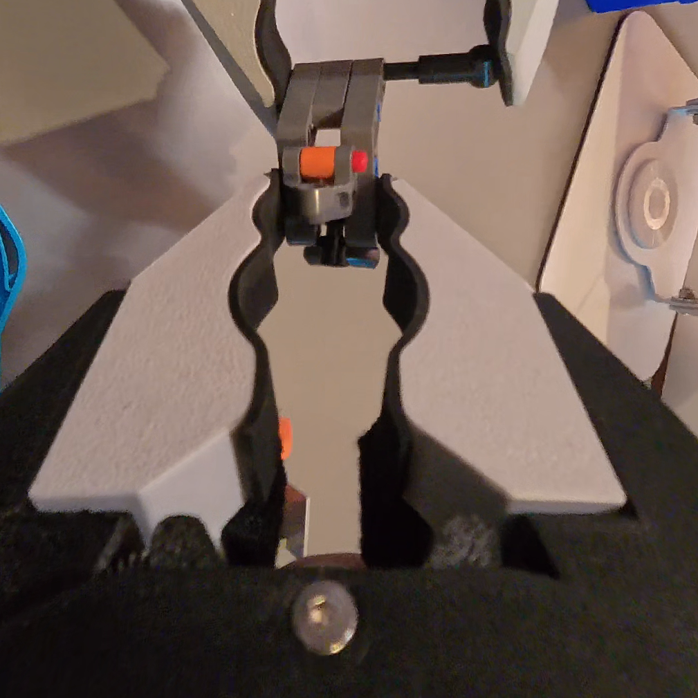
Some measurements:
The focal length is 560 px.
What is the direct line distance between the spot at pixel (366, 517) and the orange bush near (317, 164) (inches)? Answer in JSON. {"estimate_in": 8.3}
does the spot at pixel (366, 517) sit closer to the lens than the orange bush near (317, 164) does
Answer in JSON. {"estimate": false}
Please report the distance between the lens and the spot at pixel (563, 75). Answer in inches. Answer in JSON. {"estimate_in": 12.3}
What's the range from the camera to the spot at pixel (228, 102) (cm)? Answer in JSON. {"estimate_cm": 20.0}
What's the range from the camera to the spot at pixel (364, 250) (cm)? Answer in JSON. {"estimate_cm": 13.9}
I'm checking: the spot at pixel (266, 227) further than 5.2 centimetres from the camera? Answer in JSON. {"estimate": true}
